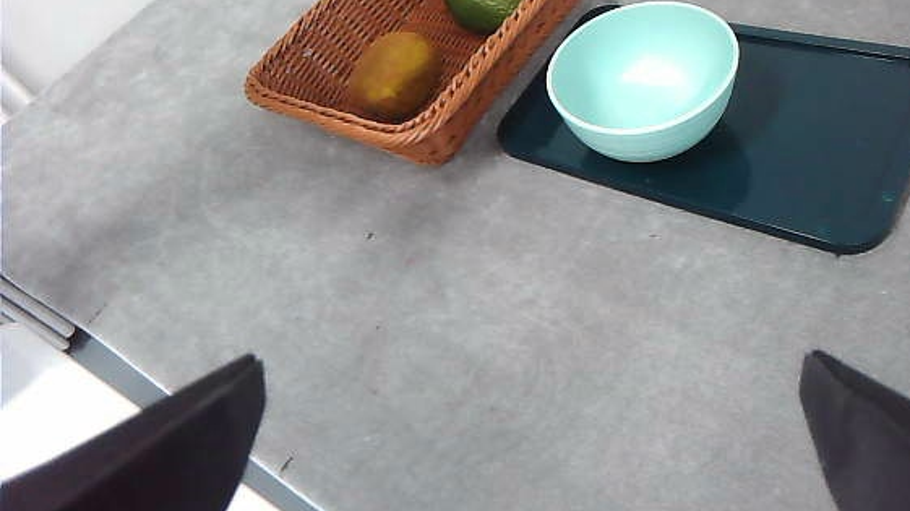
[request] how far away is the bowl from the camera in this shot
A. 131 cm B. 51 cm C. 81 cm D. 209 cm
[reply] B
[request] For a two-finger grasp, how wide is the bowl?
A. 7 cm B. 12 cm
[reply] B
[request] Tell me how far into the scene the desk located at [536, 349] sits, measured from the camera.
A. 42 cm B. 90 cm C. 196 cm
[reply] A
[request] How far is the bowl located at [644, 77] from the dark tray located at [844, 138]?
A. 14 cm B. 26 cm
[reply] A
